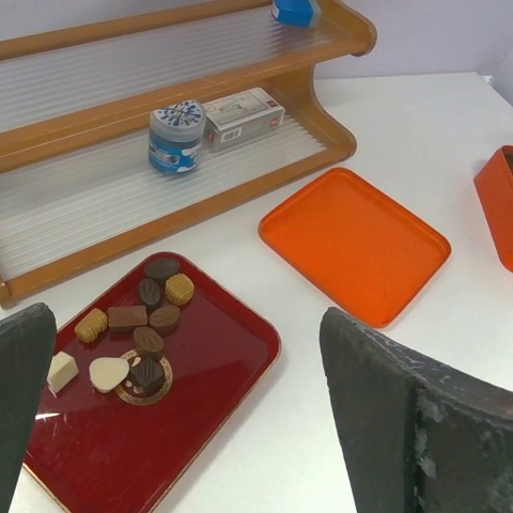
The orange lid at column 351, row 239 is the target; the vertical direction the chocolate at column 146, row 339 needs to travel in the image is up.
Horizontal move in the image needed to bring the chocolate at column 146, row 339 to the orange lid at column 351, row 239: right.
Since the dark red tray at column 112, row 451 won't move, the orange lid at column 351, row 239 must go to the left in the image to meet it.
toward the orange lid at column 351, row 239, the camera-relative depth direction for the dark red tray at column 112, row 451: farther
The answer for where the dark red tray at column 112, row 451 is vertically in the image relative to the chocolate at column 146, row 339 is down.
